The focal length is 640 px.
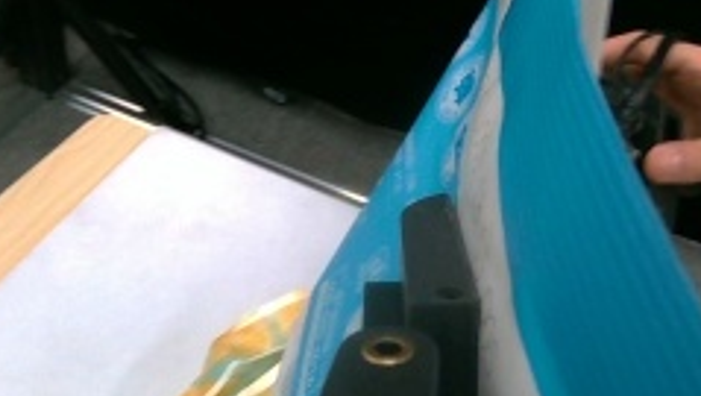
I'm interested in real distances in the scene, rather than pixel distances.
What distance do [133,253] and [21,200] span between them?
0.115m

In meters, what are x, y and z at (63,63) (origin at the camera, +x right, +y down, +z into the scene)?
(-0.650, -0.306, 1.494)

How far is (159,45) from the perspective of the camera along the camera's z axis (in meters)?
1.588

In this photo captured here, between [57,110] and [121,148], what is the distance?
1.016 metres

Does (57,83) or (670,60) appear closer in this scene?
(670,60)

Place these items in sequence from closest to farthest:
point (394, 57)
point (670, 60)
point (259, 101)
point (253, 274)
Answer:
point (670, 60) → point (253, 274) → point (394, 57) → point (259, 101)

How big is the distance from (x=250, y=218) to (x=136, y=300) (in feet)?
0.397

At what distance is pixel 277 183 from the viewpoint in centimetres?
60.2

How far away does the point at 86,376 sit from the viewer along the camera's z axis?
0.451 meters

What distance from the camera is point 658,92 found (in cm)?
32.2

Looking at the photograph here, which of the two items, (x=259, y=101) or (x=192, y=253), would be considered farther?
(x=259, y=101)

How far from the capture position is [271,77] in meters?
1.538

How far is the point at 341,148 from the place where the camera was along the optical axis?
1.583 m

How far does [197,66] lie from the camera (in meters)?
1.653

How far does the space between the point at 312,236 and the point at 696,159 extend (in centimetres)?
34.7

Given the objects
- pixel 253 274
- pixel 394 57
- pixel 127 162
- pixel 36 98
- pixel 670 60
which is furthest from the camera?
pixel 36 98

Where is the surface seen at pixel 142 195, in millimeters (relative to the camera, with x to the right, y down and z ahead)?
(-179, -2, 565)

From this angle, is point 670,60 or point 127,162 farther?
point 127,162

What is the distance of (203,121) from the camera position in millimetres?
1567

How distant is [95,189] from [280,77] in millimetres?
1008

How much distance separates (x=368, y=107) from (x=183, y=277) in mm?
1032

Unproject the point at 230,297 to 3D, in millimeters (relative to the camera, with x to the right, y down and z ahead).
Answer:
(-95, 80, 514)

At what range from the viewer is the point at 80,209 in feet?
1.782
